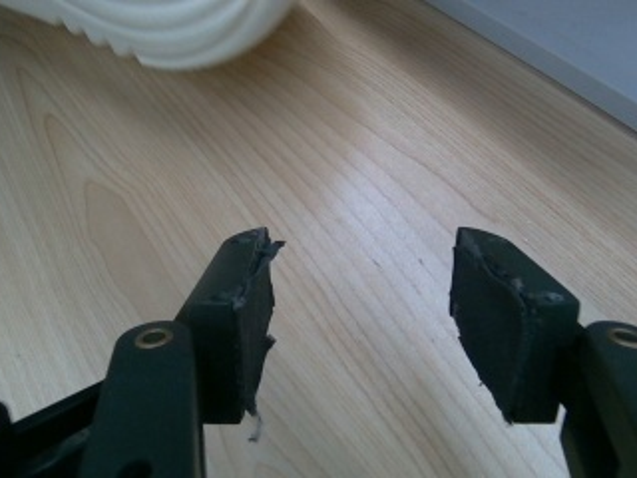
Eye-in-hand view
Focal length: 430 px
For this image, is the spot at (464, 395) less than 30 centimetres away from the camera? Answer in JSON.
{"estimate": true}
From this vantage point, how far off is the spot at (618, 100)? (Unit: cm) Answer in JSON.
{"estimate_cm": 17.2}
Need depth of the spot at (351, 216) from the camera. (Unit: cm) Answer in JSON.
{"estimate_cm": 18.5}
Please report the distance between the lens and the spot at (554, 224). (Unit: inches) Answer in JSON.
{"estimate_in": 6.6}
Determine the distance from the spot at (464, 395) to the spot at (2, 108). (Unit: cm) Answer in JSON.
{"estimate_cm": 28.6}
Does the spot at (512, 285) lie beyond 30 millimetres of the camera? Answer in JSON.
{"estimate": true}
